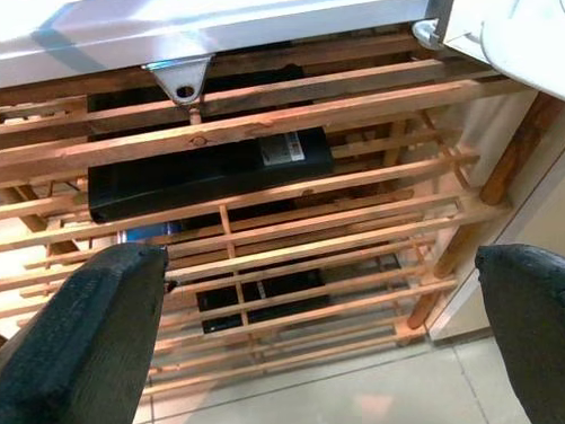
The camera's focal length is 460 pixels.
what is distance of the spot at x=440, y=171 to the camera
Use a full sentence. The range from the camera to the spot at x=440, y=171 is 474mm.
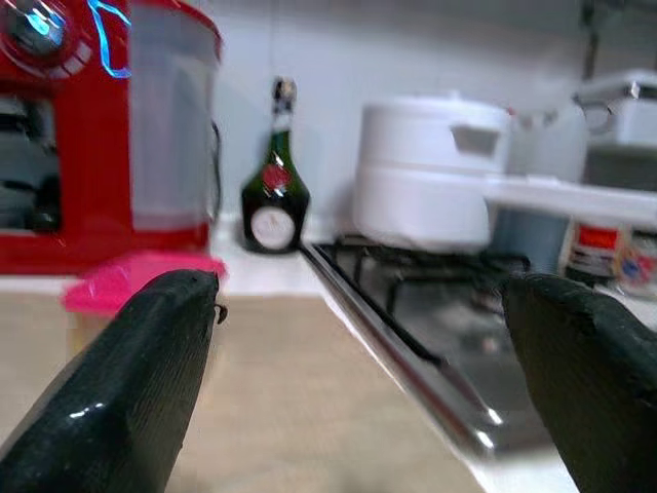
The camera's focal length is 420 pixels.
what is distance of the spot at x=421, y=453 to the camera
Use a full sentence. The range from the camera to the spot at x=421, y=453 is 201mm.
